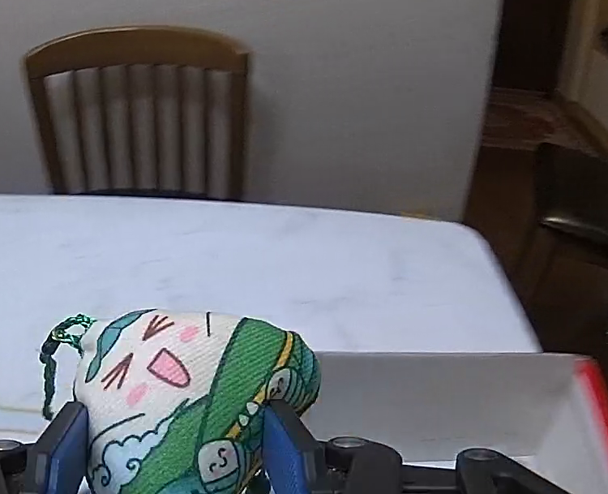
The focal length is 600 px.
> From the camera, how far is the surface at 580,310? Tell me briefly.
The depth is 1.76 meters.
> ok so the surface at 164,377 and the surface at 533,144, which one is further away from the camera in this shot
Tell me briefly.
The surface at 533,144 is further away.
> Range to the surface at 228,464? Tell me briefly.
Looks like 0.12 meters.
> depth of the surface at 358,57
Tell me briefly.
It's about 1.27 meters away.
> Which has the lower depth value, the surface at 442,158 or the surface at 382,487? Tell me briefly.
I'd say the surface at 382,487.
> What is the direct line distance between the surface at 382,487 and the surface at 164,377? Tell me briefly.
roughly 0.06 meters
